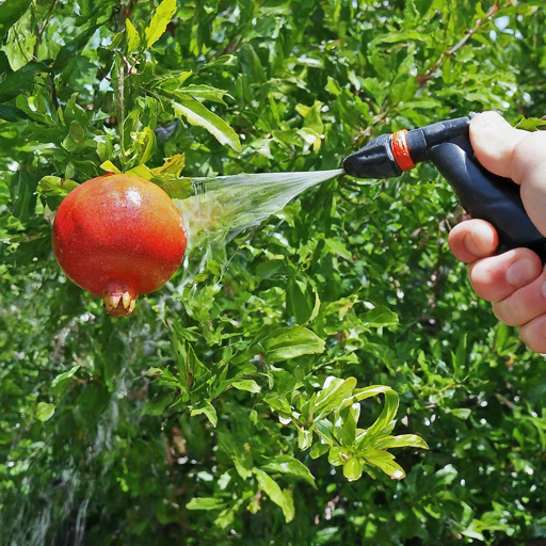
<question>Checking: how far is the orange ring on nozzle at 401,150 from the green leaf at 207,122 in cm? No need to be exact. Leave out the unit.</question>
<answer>13</answer>
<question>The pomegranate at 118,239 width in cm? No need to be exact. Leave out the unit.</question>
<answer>8</answer>
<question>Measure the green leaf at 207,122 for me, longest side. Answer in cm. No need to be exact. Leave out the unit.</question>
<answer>6</answer>
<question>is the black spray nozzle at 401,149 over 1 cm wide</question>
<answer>Yes</answer>
